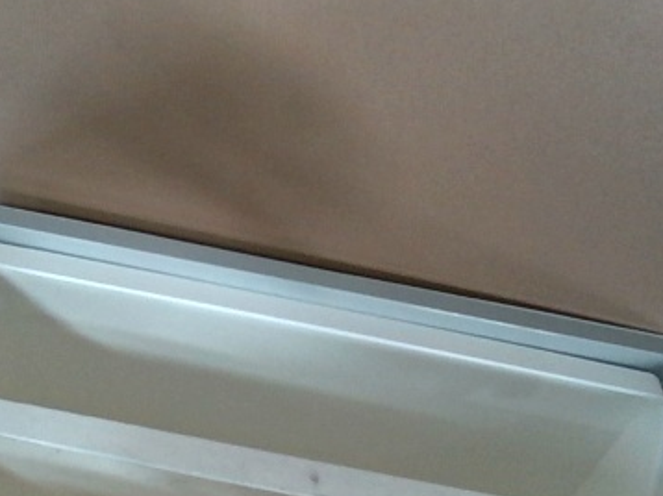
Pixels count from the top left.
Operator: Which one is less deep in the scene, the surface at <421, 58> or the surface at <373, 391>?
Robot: surface at <421, 58>
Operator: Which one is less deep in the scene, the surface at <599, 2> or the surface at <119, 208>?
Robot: surface at <599, 2>
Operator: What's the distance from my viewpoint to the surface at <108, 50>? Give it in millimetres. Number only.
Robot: 224
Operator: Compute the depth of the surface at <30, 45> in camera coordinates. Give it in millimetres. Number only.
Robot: 225
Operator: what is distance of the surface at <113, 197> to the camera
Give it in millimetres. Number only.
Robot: 255
